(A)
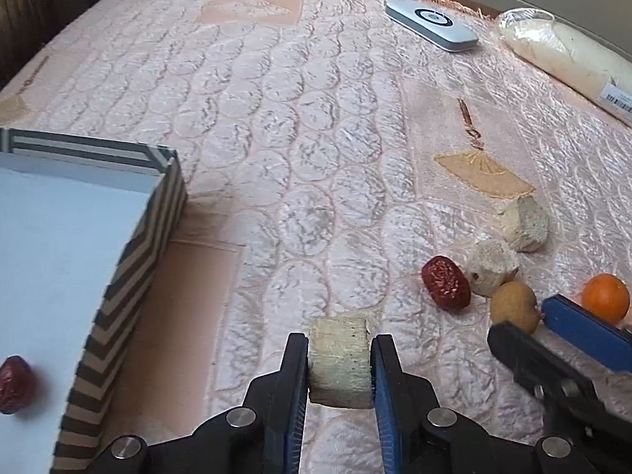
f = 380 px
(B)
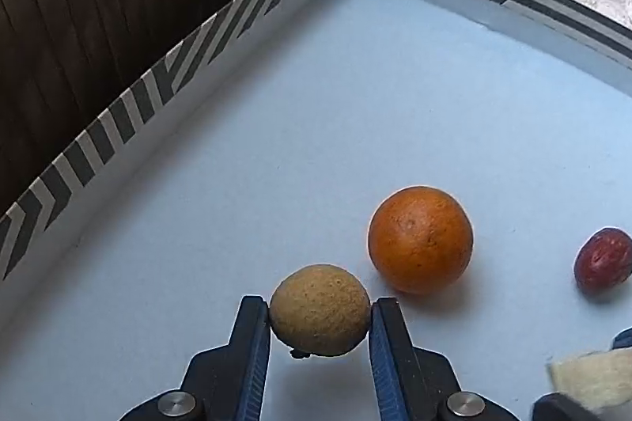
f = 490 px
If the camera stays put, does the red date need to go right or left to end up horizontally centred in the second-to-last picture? left
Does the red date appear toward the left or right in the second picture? right
